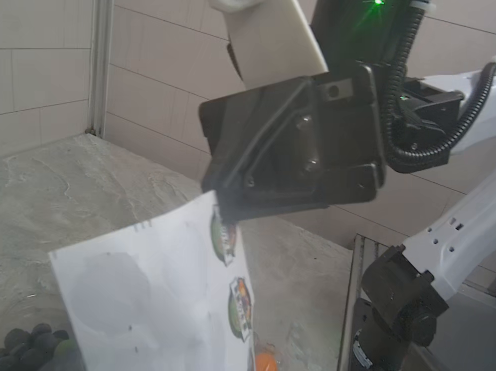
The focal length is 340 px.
The left/right displacement of the thin sticker sheet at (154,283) relative to the tool tip is 2.5 cm left.
In the wrist camera image, the vertical offset of the thin sticker sheet from the gripper's pointing line is 2.1 cm up.
